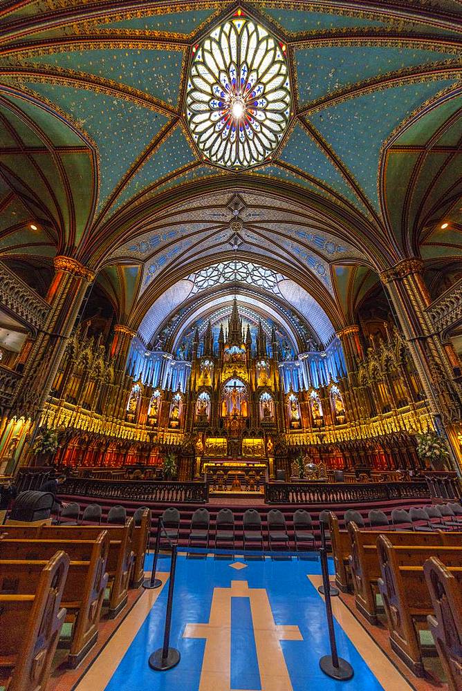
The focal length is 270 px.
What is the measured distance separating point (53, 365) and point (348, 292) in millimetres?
19270

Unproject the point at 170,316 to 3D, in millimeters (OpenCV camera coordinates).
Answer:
(-5911, -2804, 25938)

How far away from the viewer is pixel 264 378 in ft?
79.2

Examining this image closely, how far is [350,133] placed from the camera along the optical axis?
1265 cm

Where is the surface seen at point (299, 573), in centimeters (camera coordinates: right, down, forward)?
(128, 424, 494)

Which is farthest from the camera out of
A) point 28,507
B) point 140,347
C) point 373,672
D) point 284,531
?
point 140,347

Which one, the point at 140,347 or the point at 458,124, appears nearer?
the point at 458,124

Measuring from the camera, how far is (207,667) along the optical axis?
2.55 metres

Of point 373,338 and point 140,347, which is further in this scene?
point 140,347

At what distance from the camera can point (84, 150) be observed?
1248 cm

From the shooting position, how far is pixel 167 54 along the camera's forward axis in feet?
35.0

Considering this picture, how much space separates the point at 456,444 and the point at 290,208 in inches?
597

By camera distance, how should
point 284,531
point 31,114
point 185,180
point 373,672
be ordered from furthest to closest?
point 185,180 > point 31,114 > point 284,531 > point 373,672

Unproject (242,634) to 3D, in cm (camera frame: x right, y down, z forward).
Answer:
(13, 337, 309)

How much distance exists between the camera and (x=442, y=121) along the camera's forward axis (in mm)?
11477

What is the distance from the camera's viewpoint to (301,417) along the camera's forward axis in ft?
72.3

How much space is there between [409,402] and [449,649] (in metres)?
14.1

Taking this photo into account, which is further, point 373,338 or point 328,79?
point 373,338

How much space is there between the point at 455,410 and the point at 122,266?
20.7 metres

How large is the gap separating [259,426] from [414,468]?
11165 millimetres

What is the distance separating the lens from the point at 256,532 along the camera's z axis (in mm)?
6375

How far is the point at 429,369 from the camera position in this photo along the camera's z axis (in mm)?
11172

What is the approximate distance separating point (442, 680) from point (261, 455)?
61.8ft
